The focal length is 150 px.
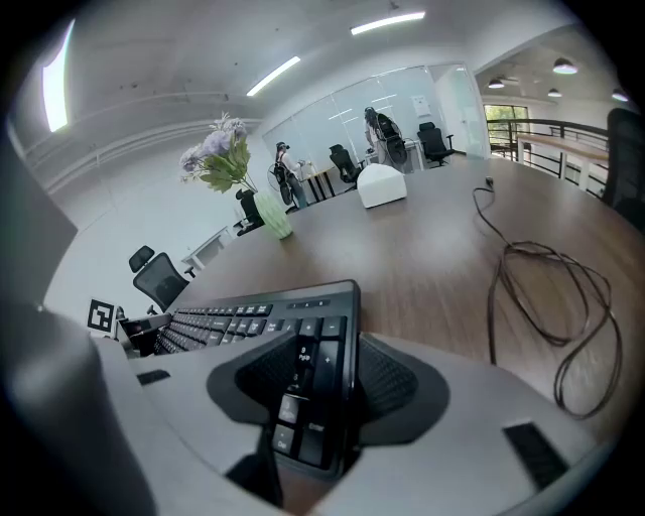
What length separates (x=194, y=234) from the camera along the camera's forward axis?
2170 millimetres

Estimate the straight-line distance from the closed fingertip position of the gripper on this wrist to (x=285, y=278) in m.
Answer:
0.135

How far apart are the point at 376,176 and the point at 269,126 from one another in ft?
15.232

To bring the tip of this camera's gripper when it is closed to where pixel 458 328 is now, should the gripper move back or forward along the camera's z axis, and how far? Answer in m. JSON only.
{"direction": "back", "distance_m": 0.026}

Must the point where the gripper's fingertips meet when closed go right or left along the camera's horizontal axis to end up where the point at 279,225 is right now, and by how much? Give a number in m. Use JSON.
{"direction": "left", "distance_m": 0.102}

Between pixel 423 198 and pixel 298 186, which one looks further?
pixel 298 186

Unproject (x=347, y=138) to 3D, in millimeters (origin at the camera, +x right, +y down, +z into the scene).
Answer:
(503, -2732, 2897)

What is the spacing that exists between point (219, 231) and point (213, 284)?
232.6cm

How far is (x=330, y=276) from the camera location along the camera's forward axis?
0.189 metres

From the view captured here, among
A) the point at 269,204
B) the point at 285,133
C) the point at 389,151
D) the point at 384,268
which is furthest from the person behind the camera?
the point at 285,133

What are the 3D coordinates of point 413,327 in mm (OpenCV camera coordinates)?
(66, 51, 99)

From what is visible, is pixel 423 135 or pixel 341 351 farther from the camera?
pixel 423 135

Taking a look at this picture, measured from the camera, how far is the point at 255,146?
3.377 metres

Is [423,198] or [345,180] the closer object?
[423,198]

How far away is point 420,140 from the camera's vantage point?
7.518 feet

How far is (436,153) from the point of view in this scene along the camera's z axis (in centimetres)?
203.9

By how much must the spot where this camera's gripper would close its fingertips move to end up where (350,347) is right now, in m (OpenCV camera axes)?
(0.026, 0.013, -0.003)

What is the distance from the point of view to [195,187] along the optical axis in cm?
219.3

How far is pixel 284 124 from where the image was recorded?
301.8cm

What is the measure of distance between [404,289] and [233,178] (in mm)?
382

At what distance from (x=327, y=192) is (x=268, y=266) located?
3.810 m

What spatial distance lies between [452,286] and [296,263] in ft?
0.696

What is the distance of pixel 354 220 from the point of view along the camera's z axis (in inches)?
11.30

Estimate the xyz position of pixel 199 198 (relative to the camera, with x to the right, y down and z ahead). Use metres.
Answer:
(-2.380, -1.155, 2.275)

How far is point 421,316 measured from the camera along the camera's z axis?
0.333ft

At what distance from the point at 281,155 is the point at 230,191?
1.428 m

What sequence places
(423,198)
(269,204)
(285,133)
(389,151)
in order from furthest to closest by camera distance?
(285,133) > (389,151) > (269,204) > (423,198)
